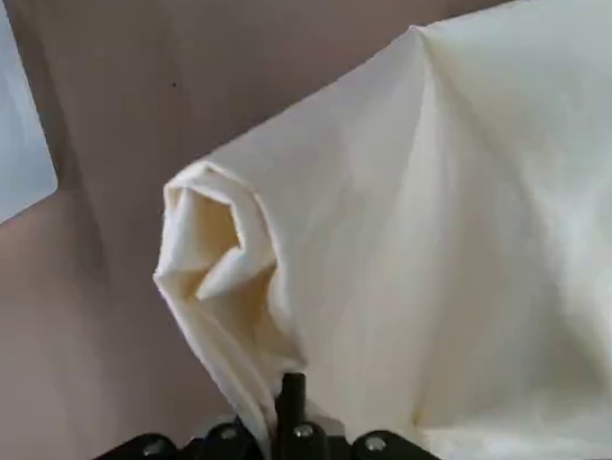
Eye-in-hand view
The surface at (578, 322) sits 24.1 centimeters from the camera.
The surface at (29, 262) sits 47.4 centimeters from the camera.
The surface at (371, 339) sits 20.3 centimeters from the camera.
